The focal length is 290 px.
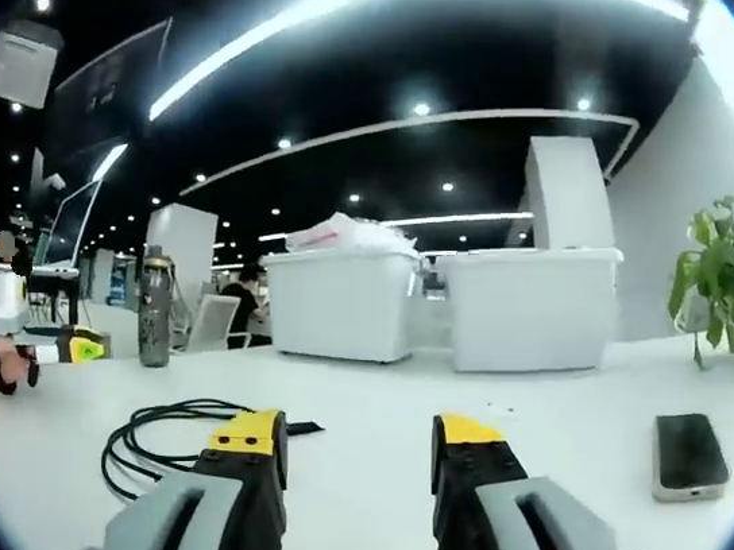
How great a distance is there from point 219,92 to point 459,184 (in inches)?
142.01

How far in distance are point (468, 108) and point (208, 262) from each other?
186.14 inches

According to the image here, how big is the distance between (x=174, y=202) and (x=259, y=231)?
1.957 meters

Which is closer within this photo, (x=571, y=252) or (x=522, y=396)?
(x=522, y=396)

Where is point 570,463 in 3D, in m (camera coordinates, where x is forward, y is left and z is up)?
(0.153, -0.171, -0.157)

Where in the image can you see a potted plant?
(722, 271)

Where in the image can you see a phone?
(690, 456)

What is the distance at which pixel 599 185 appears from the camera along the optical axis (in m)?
2.057

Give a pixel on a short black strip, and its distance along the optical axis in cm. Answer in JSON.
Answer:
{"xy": [298, 428], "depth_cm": 25.7}

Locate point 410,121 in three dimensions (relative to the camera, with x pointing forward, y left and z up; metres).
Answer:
(2.566, -0.445, 1.549)

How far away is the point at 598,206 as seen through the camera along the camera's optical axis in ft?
6.728

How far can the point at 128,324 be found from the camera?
1530 mm

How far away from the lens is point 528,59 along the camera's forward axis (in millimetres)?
1667

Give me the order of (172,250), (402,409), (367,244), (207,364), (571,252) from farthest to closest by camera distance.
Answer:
(172,250), (367,244), (207,364), (571,252), (402,409)

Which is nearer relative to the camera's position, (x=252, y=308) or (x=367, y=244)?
(x=367, y=244)

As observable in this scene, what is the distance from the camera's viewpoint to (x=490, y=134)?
2930 millimetres

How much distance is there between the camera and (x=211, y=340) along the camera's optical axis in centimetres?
152.9

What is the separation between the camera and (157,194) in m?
4.117

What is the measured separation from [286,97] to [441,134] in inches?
72.83

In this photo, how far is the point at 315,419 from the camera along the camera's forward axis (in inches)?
12.02
